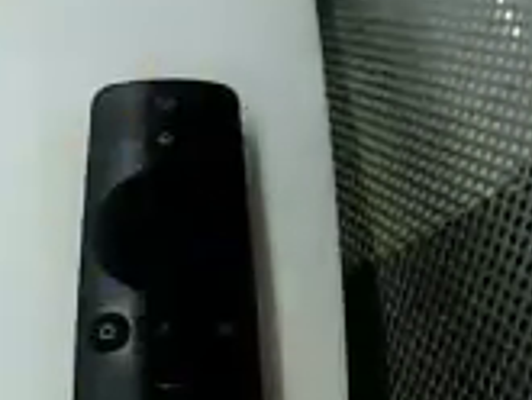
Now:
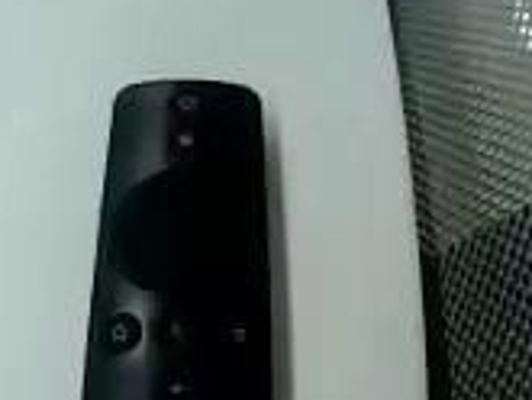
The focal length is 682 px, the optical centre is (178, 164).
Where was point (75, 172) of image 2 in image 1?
[23, 172]
